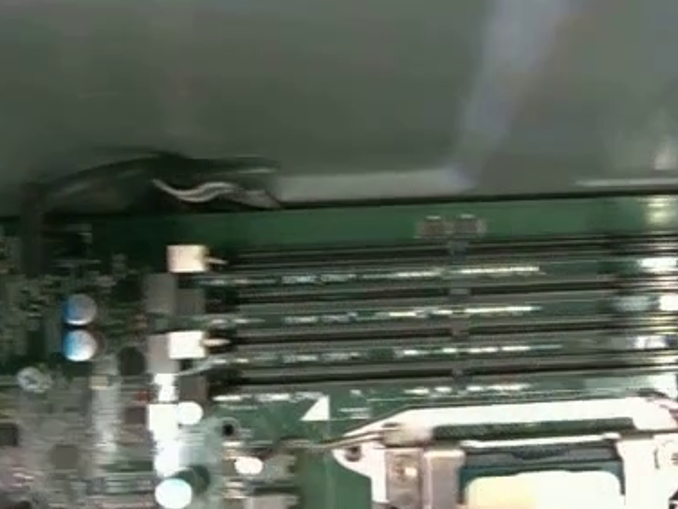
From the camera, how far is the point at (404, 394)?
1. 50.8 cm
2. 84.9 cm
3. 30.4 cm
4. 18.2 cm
4. 18.2 cm
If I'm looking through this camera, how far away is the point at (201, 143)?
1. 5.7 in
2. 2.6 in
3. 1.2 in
1. 5.7 in
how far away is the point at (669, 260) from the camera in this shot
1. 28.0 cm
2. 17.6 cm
2. 17.6 cm
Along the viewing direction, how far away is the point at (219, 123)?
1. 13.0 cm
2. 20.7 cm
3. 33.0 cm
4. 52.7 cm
1. 13.0 cm
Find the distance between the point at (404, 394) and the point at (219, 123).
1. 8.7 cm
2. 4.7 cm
1. 8.7 cm
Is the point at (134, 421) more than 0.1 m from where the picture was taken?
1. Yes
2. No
1. Yes
